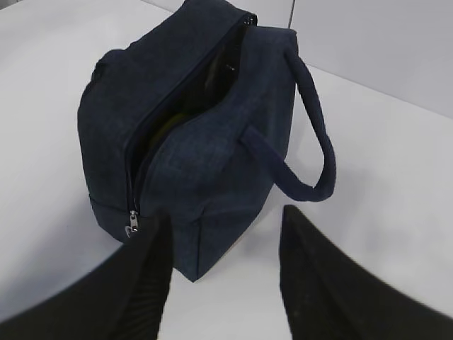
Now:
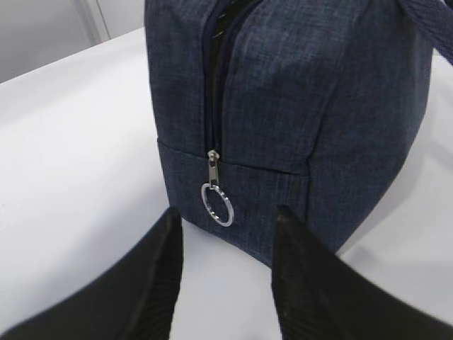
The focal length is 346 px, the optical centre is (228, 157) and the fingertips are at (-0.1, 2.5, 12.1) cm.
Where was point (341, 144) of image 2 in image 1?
[219, 212]
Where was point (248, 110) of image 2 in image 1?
[158, 199]
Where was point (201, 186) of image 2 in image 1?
[124, 226]
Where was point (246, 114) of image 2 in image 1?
[158, 199]
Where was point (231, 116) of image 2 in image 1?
[146, 200]
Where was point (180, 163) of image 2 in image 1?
[108, 213]
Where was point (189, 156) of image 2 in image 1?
[115, 210]
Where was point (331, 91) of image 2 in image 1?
[211, 195]
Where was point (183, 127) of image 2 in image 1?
[111, 195]
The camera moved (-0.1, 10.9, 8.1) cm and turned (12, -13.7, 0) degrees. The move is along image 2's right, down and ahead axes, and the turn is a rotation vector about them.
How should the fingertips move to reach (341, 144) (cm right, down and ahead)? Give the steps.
Match in image 1: (219, 212)
Lens distortion: small
With the camera's turn undone = (219, 212) rotated by (-12, 13.7, 0) degrees = (305, 293)
Shift in y = 293 - 144 = 149 px
Pixels from centre = 293 - 157 = 136 px
Depth = (focal length * move down - pixels from centre * move ahead) / shift = (346 * 10.9 - 136 * 8.1) / 149 = (3771.4 - 1101.6) / 149 = 2669.8 / 149 = 17.9 cm
Right of the camera = (x - centre x) * depth / focal length = (341 - 228) * 17.9 / 346 = 5.8 cm
Down from the camera = (y - centre y) * depth / focal length = (144 - 157) * 17.9 / 346 = -0.7 cm
From the fingertips = (right, down, depth) - fingertips = (5.8, -0.7, 17.9) - (-0.1, 2.5, 12.1) = (5.9, -3.2, 5.8) cm
Would closing now pinch that exact spot? no
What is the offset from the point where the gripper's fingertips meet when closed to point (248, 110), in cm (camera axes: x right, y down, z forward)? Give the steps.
Match in image 1: (158, 199)
Lens distortion: small
With the camera's turn undone = (158, 199) rotated by (-12, 13.7, 0) degrees = (241, 274)
Shift in y = 274 - 110 = 164 px
Pixels from centre = 274 - 157 = 117 px
Depth = (focal length * move down - pixels from centre * move ahead) / shift = (346 * 10.9 - 117 * 8.1) / 164 = (3771.4 - 947.7) / 164 = 2823.7 / 164 = 17.2 cm
Right of the camera = (x - centre x) * depth / focal length = (248 - 228) * 17.2 / 346 = 1.0 cm
Down from the camera = (y - centre y) * depth / focal length = (110 - 157) * 17.2 / 346 = -2.3 cm
From the fingertips = (right, down, depth) - fingertips = (1.0, -2.3, 17.2) - (-0.1, 2.5, 12.1) = (1.1, -4.8, 5.1) cm
Would closing now pinch that exact spot? no
